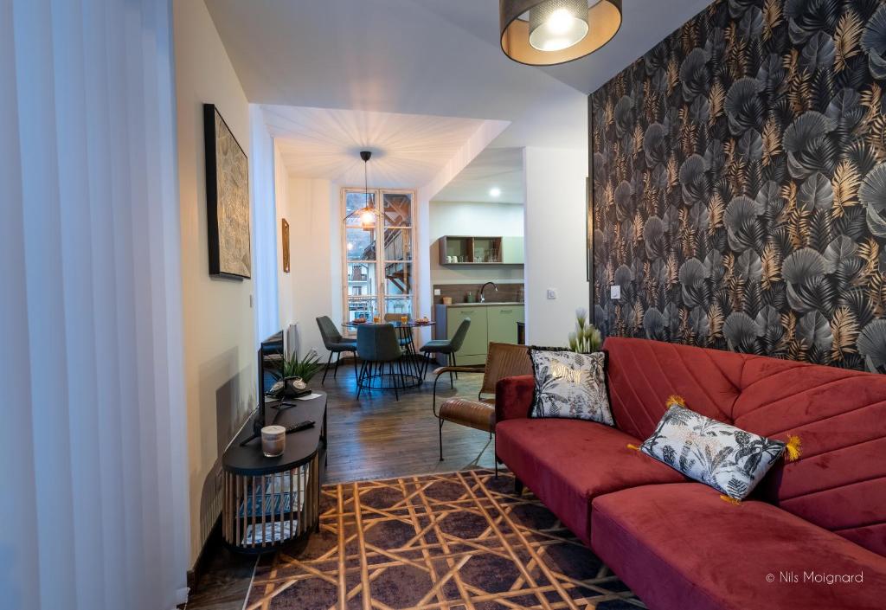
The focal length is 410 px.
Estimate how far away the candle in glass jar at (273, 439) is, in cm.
185.9
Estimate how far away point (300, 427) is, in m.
2.18
